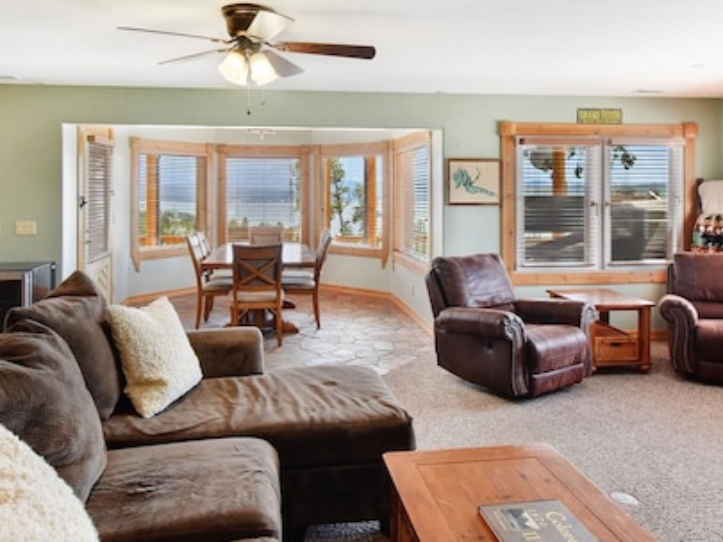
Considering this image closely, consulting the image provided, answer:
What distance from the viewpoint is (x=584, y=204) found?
20.2 feet

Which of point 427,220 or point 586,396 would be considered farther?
point 427,220

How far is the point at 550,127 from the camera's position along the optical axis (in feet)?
19.6

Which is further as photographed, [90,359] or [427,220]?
[427,220]

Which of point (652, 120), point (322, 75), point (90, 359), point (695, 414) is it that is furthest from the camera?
point (652, 120)

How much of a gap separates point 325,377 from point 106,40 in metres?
2.56

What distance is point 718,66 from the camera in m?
4.77

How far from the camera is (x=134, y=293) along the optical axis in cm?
823

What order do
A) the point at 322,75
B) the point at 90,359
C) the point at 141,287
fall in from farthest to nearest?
1. the point at 141,287
2. the point at 322,75
3. the point at 90,359

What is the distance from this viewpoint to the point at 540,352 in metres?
4.29

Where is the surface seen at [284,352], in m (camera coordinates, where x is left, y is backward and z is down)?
(0.69, -5.81, 0.73)

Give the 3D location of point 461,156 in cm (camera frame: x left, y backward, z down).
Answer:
(-91, -591, -104)

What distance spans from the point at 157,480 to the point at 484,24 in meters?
2.96

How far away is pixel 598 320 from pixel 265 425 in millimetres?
3736

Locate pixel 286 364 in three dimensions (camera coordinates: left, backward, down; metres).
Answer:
(0.62, -5.36, 0.78)

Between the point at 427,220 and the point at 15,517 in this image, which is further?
the point at 427,220

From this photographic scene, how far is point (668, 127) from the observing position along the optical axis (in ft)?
20.0

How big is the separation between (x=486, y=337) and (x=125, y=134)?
571 centimetres

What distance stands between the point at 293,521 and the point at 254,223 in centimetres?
737

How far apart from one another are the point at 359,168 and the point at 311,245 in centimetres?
137

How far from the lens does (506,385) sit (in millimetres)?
4273

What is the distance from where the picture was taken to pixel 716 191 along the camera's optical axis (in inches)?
233

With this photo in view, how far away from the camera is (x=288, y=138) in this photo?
30.6 feet
